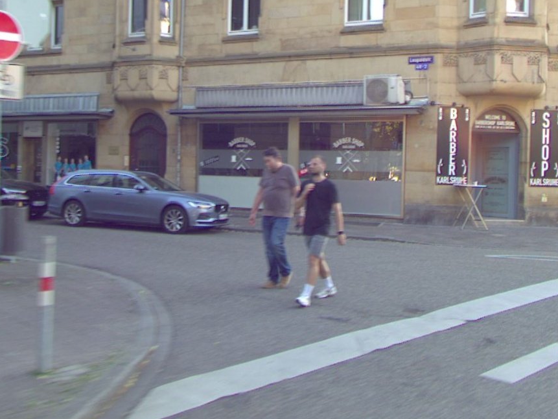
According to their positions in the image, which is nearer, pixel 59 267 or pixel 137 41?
pixel 59 267

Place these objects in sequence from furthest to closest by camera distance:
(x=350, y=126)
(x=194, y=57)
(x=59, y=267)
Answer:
(x=350, y=126) > (x=194, y=57) > (x=59, y=267)

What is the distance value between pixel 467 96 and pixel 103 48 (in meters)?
11.4

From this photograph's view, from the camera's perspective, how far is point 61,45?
21.1 meters

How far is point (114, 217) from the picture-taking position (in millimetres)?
15561

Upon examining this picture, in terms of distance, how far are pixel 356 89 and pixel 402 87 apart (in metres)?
1.33

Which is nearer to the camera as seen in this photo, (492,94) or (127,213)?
(127,213)

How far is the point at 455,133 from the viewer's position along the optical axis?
57.5ft

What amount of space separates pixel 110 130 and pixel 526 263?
13730mm

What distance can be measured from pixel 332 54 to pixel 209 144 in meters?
5.84

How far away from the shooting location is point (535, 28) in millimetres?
16982

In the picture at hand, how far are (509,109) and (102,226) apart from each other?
1119 centimetres

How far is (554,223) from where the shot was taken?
1825 cm

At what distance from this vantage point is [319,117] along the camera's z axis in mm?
18382

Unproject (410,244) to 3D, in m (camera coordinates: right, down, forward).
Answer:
(2.74, 0.68, 14.21)

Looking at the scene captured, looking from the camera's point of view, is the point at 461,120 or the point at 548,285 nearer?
the point at 548,285

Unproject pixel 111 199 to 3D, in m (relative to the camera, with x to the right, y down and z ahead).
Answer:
(-4.14, -0.22, 15.51)

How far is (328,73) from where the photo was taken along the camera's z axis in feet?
59.8

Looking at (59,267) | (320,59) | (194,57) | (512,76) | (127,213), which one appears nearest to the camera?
(59,267)

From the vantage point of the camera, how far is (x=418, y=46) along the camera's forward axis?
684 inches

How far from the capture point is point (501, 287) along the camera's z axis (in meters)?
8.89

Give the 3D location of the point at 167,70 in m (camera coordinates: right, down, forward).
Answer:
(-3.45, -4.12, 19.39)

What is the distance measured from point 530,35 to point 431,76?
8.33ft
